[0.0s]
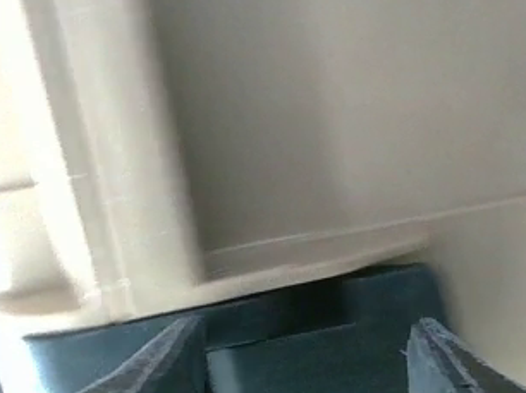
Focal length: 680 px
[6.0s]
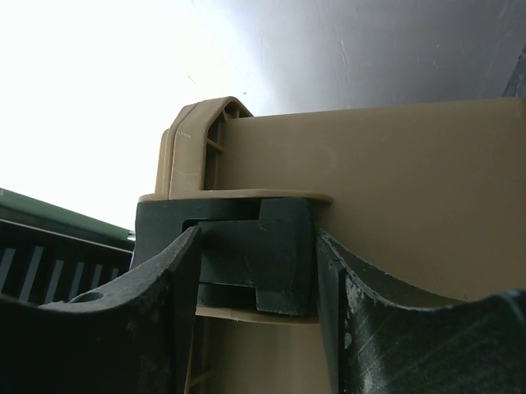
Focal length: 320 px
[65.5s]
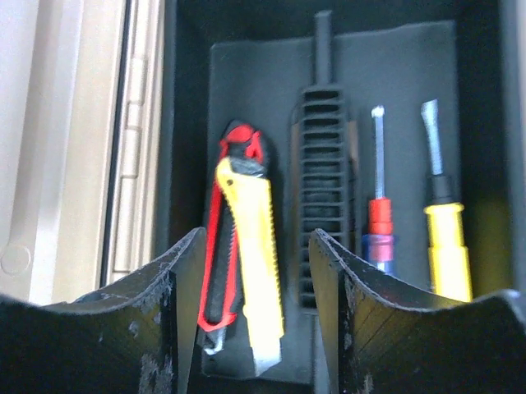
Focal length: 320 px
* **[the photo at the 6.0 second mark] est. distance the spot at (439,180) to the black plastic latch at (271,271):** 9 centimeters
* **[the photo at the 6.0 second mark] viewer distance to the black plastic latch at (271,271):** 14 centimeters
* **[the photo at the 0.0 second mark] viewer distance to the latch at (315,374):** 16 centimeters
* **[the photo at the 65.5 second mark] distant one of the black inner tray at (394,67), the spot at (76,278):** the black inner tray at (394,67)
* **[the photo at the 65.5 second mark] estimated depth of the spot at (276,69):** 24 centimeters
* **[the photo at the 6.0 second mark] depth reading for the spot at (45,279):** 195 centimeters
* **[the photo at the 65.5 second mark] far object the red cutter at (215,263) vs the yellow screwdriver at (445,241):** the red cutter
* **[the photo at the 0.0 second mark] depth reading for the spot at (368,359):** 17 centimeters
